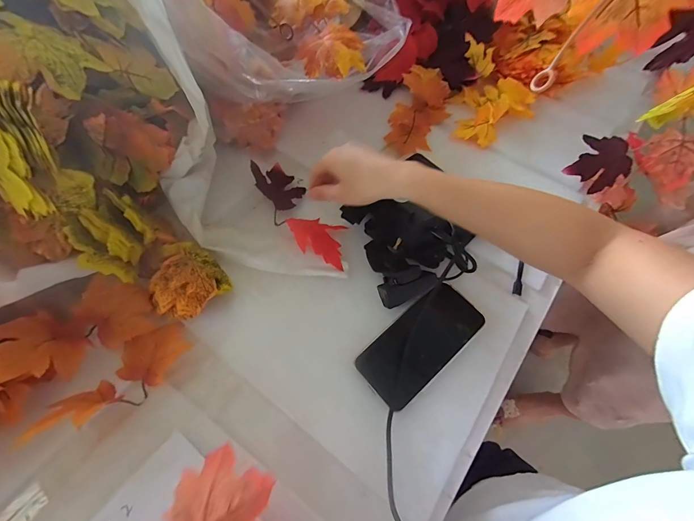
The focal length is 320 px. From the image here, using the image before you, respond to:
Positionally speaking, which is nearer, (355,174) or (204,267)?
(355,174)

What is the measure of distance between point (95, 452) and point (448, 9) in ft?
2.877

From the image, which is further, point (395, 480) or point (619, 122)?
point (619, 122)

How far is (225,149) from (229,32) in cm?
19.2

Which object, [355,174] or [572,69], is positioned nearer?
[355,174]

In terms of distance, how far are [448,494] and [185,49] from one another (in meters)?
0.593

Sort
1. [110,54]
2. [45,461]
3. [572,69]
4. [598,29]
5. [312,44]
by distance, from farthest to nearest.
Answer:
[572,69] > [312,44] > [110,54] > [45,461] > [598,29]

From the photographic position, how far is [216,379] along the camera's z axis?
35.9 cm

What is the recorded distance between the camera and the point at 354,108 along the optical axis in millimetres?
623

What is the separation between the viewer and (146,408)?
34.6 centimetres

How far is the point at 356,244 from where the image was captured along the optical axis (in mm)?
443

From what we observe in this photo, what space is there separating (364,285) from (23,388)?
36.9 cm

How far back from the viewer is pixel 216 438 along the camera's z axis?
33.0cm

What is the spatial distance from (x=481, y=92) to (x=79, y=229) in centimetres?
67.1

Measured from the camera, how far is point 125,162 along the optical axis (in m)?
0.386

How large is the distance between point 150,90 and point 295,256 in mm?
263

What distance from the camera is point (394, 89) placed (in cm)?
65.1

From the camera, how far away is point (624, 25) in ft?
0.893

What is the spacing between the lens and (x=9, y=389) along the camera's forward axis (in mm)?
314

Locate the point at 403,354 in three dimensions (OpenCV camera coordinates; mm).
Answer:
(65, 110, 376)

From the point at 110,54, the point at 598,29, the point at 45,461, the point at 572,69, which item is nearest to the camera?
the point at 598,29

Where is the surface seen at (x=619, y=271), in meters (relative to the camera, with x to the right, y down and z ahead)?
(0.230, 0.009, 0.272)

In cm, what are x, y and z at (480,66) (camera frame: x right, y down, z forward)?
(24.9, -36.3, 60.6)
